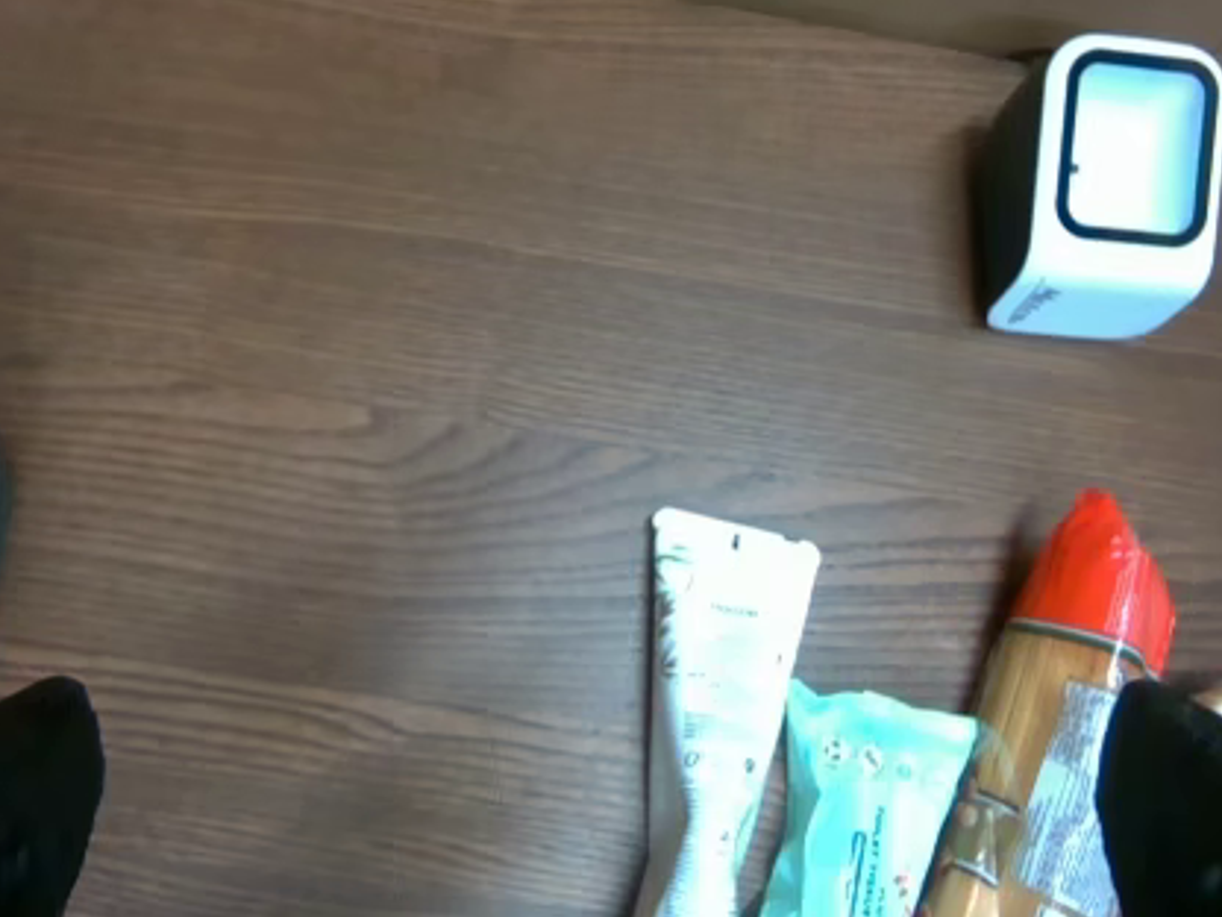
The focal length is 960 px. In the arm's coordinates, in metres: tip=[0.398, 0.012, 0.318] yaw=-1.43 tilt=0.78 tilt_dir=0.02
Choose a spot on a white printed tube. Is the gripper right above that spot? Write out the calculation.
White printed tube: at (735, 574)
Going straight down, the gripper lands at: (484, 714)
Error right in the image ≈ 0.105 m
Error up in the image ≈ 0.059 m
Image right, in the arm's axes = (cos(yaw), sin(yaw)) = (cos(-1.43), sin(-1.43)) = (0.140, -0.990)
Image up, in the arm's axes = (-sin(yaw), cos(yaw)) = (0.990, 0.140)
Move = error right · image right + error up · image up = 0.105 · (0.140, -0.990) + 0.059 · (0.990, 0.140) = (0.073, -0.096) m
Target = tip + move = (0.398, 0.012) + (0.073, -0.096) = (0.471, -0.084) m
Distance to move = √(0.073² + (-0.096)²) = 0.121 m
Lined up (within 0.02 m)? 0.121 ≥ 0.02, so no
